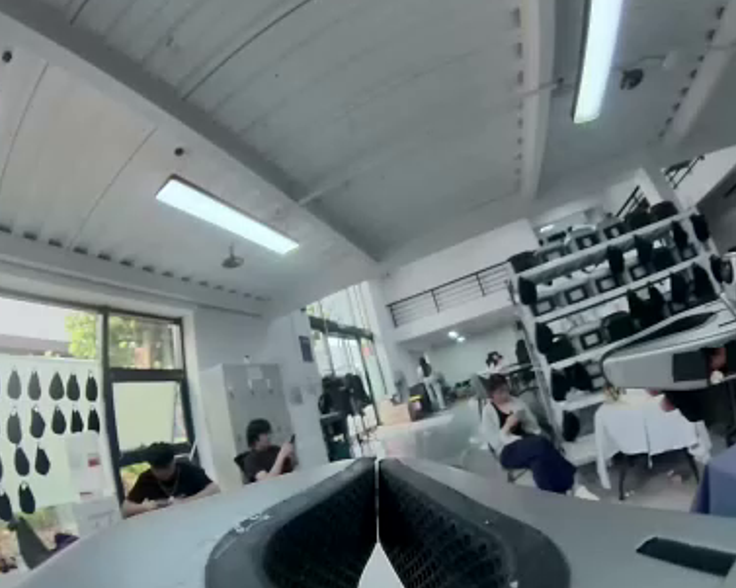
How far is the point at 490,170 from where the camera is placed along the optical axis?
2.65m

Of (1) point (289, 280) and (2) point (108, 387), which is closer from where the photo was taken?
(2) point (108, 387)

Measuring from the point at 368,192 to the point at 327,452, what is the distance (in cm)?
357.1

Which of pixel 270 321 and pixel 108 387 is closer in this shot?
pixel 108 387

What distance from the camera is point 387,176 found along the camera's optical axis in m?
2.45

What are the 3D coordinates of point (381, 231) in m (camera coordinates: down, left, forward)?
(-0.713, -0.155, 3.305)

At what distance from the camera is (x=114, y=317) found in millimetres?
2531

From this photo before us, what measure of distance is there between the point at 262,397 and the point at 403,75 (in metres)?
3.26

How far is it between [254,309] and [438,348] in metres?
3.98

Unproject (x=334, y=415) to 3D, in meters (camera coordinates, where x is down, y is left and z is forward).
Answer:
(1.901, 0.525, 4.358)

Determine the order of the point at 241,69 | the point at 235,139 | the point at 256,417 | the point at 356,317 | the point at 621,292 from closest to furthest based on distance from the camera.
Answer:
the point at 241,69, the point at 235,139, the point at 621,292, the point at 256,417, the point at 356,317

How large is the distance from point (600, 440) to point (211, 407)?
3.40 m

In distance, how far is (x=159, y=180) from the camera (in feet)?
5.73

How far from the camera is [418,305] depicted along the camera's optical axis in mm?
6286

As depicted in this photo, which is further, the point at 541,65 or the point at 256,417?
the point at 256,417

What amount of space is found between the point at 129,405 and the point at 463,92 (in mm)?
3966

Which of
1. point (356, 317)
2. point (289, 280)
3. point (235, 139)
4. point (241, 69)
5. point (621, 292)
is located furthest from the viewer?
point (356, 317)

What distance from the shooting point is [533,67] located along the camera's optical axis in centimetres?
141.7

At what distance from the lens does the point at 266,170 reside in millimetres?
1907

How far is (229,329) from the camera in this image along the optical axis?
357.7cm

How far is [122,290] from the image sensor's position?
2407mm

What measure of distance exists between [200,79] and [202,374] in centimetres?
275.2

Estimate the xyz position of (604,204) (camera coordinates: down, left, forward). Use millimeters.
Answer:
(-2754, -6910, 7139)
